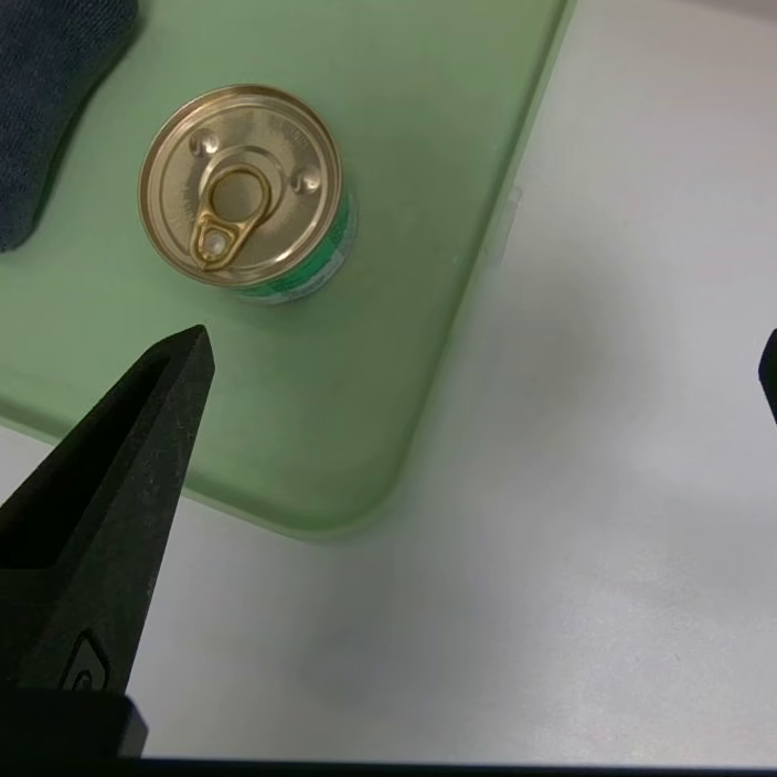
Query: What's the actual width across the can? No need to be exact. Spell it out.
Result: Seven centimetres
